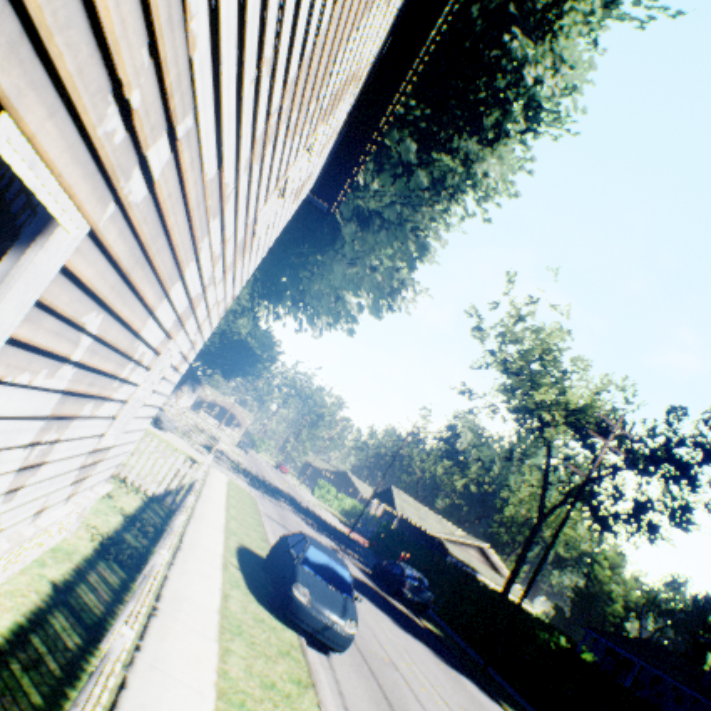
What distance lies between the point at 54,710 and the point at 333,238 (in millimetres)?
15825

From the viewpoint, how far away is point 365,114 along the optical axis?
9.53 metres

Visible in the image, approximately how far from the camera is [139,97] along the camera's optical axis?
2.39 metres

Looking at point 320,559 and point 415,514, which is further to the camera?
point 415,514

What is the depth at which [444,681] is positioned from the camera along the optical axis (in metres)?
16.0

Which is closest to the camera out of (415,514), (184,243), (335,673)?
(184,243)

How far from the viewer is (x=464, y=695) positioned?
629 inches

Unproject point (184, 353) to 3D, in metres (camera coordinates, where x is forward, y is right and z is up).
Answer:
(8.14, -2.68, 0.01)

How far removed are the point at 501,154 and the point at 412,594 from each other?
65.9 feet

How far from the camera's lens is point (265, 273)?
24315 mm

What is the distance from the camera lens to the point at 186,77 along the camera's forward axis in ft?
8.90

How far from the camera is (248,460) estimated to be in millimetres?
62801

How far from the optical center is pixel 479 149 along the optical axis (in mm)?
20169

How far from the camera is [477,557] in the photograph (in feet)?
195

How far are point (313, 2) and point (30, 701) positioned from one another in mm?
6317

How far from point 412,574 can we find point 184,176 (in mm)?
27123

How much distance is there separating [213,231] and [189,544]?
31.5 ft

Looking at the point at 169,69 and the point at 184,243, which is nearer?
the point at 169,69

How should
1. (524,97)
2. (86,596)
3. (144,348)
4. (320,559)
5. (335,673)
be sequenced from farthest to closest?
(524,97), (320,559), (335,673), (86,596), (144,348)

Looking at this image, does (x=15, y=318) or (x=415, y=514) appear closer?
(x=15, y=318)

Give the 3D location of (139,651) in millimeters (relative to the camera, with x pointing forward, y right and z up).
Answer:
(6360, -2721, -3728)

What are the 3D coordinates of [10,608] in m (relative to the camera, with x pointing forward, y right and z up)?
(5.67, -3.94, -2.89)

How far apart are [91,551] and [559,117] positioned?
61.1 feet
